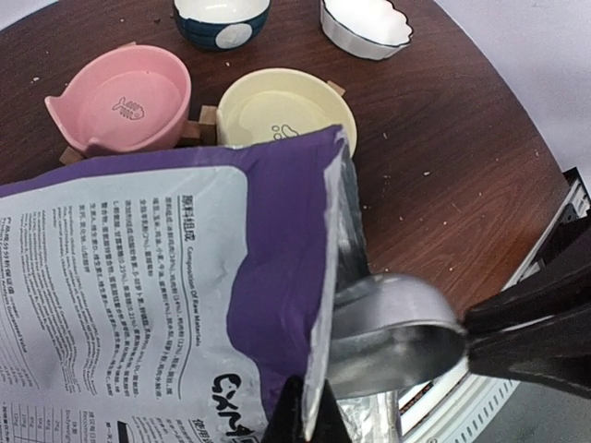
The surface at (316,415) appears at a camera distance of 69 millimetres.
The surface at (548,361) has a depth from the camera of 80 millimetres.
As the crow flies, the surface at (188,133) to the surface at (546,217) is 542 millimetres.
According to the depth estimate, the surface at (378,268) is 305 millimetres from the camera.
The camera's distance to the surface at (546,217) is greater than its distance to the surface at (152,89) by 151 millimetres.
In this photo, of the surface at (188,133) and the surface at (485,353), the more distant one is the surface at (188,133).
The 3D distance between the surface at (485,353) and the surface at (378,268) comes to 221 millimetres.
